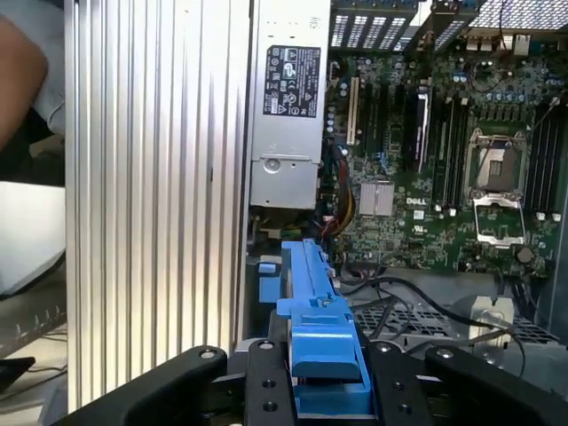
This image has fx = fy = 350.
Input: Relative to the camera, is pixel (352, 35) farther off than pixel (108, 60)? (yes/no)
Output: No.
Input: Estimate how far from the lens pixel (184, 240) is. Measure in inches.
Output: 20.8 inches.
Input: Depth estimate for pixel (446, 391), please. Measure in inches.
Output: 4.5 inches.
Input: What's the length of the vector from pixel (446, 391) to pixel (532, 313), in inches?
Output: 19.7 inches.
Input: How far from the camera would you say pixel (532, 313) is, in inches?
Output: 19.8 inches.
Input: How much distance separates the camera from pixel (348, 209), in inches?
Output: 16.4 inches.
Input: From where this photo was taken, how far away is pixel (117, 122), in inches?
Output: 20.3 inches.
